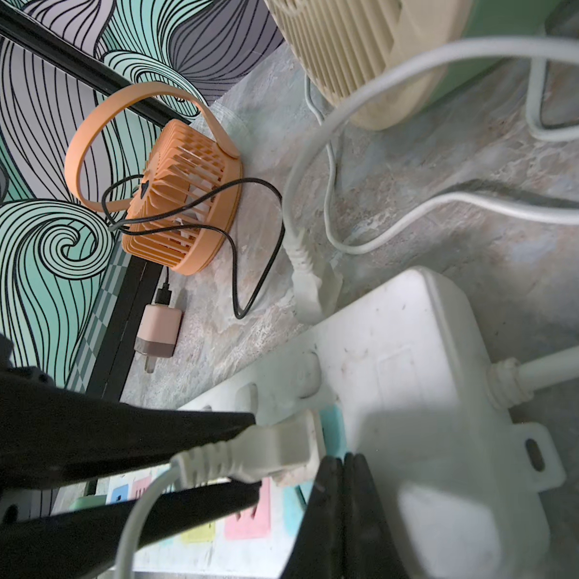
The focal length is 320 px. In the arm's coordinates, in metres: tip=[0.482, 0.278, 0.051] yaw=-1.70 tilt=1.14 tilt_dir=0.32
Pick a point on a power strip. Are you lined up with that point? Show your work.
Power strip: at (394, 360)
Where the gripper would land if lowered vertically: (338, 470)
Gap right in the picture ≈ 0.021 m
Gap up in the picture ≈ 0.027 m
Picture right, in the arm's axes = (cos(yaw), sin(yaw)) = (cos(-1.70), sin(-1.70)) = (-0.129, -0.992)
Picture up, in the arm's axes = (-sin(yaw), cos(yaw)) = (0.992, -0.129)
Move = gap right * picture right + gap up * picture up = 0.021 * (-0.129, -0.992) + 0.027 * (0.992, -0.129) = (0.024, -0.024) m
Goal = tip + move = (0.482, 0.278) + (0.024, -0.024) = (0.506, 0.254) m
Distance to move = sqrt(0.024^2 + (-0.024)^2) = 0.034 m
Lined up (within 0.02 m)? 0.034 >= 0.02, so no
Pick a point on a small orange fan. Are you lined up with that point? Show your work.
Small orange fan: at (191, 161)
Where the gripper would land if lowered vertically: (338, 470)
Gap right in the picture ≈ -0.161 m
Gap up in the picture ≈ 0.225 m
Picture right, in the arm's axes = (cos(yaw), sin(yaw)) = (cos(-1.70), sin(-1.70)) = (-0.129, -0.992)
Picture up, in the arm's axes = (-sin(yaw), cos(yaw)) = (0.992, -0.129)
Move = gap right * picture right + gap up * picture up = -0.161 * (-0.129, -0.992) + 0.225 * (0.992, -0.129) = (0.244, 0.131) m
Goal = tip + move = (0.482, 0.278) + (0.244, 0.131) = (0.726, 0.409) m
Distance to move = sqrt(0.244^2 + 0.131^2) = 0.277 m
Lined up (within 0.02 m)? 0.277 >= 0.02, so no
